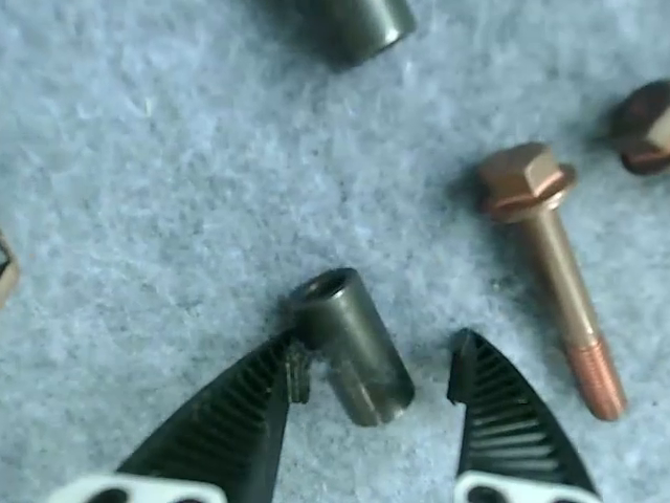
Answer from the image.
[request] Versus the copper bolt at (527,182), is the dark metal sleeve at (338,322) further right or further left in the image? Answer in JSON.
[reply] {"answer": "left"}
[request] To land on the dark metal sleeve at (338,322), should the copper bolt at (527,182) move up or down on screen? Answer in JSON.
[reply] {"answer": "down"}
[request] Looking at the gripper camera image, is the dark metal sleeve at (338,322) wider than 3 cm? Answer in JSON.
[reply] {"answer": false}
